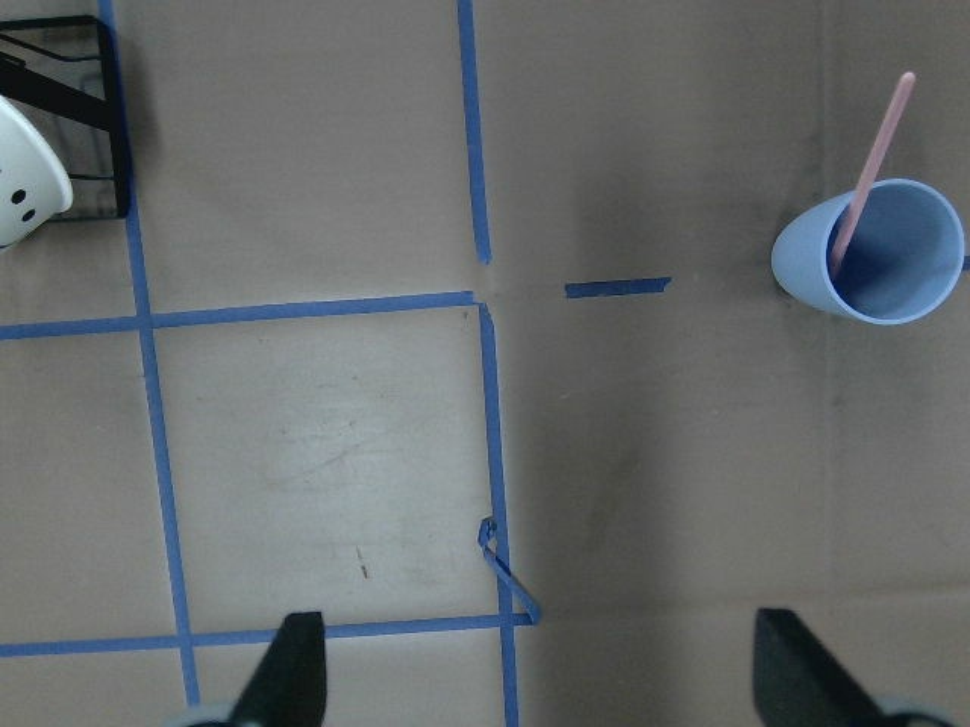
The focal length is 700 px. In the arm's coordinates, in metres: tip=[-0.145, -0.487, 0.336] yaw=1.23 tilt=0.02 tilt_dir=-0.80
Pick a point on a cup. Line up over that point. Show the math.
Cup: pixel (904, 258)
Where the gripper would land: (510, 389)
Offset right in the picture: about 0.237 m
Offset up in the picture: about 0.087 m
Picture right, in the arm's axes = (cos(yaw), sin(yaw)) = (cos(1.23), sin(1.23)) = (0.334, 0.942)
Picture up, in the arm's axes = (-sin(yaw), cos(yaw)) = (-0.942, 0.334)
Move = offset right * picture right + offset up * picture up = 0.237 * (0.334, 0.942) + 0.087 * (-0.942, 0.334) = (-0.003, 0.252) m
Goal = tip + move = (-0.145, -0.487) + (-0.003, 0.252) = (-0.148, -0.235) m
Length of the move = sqrt((-0.003)^2 + 0.252^2) = 0.252 m
Lined up before moving (within 0.02 m)? 0.252 >= 0.02, so no
